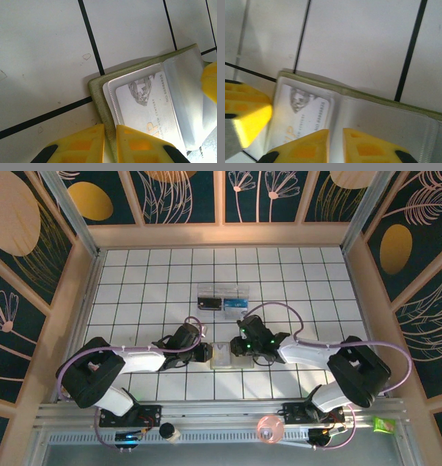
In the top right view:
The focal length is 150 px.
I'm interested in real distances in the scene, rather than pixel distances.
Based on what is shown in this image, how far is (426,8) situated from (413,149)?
0.315 ft

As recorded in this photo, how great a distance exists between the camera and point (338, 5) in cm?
13.0

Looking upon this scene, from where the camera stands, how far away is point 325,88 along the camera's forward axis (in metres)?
0.12

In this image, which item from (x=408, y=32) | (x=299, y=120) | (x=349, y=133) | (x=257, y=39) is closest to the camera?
(x=349, y=133)

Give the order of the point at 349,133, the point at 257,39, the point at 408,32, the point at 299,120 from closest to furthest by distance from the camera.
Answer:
the point at 349,133
the point at 408,32
the point at 299,120
the point at 257,39

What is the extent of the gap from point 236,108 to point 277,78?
4.6 cm

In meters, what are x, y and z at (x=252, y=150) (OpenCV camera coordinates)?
(-0.098, 0.083, 0.172)

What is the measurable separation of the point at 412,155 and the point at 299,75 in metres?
0.11

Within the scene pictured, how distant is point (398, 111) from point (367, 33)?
64 mm

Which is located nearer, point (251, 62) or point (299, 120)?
point (299, 120)

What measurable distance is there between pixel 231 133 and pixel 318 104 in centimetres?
7.1

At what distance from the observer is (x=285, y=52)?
156mm

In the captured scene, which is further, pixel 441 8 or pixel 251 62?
pixel 251 62

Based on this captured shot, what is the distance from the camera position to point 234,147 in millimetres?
118

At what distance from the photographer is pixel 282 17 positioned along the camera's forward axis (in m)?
0.16

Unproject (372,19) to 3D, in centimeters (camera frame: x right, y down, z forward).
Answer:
(3.1, -4.9, 11.6)

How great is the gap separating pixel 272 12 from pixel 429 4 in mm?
154

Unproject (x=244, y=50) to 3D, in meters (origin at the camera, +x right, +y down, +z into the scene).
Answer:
(-0.116, -0.041, 0.187)

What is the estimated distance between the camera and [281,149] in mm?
66

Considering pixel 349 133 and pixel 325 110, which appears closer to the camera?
pixel 349 133

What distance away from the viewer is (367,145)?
69mm

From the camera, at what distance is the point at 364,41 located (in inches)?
4.67

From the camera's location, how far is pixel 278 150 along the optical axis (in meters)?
0.07
